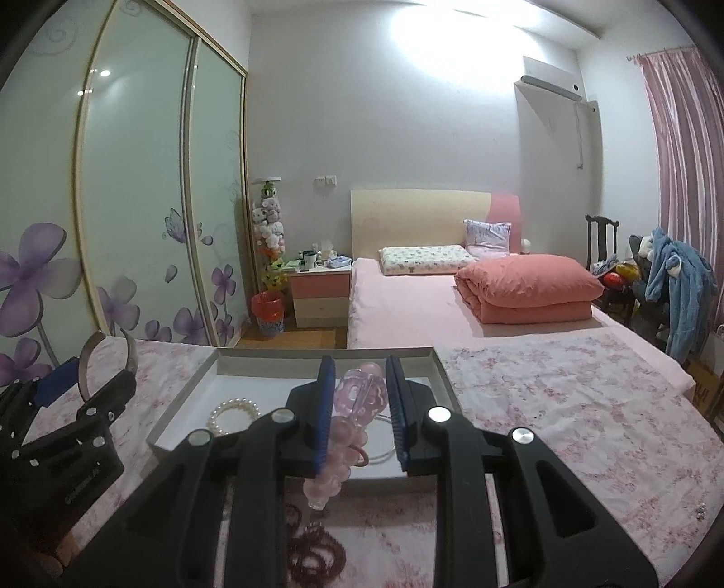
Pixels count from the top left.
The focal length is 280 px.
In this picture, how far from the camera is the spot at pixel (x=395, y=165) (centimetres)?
206.0 centimetres
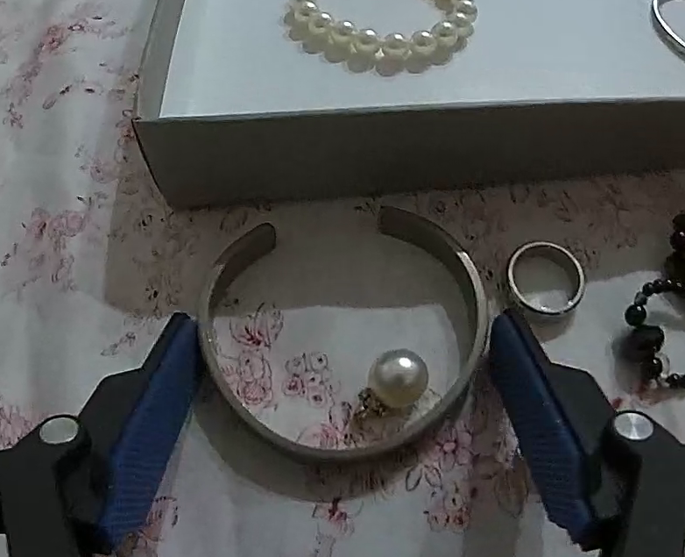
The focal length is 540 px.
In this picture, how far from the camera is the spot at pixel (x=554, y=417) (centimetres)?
8.3 centimetres
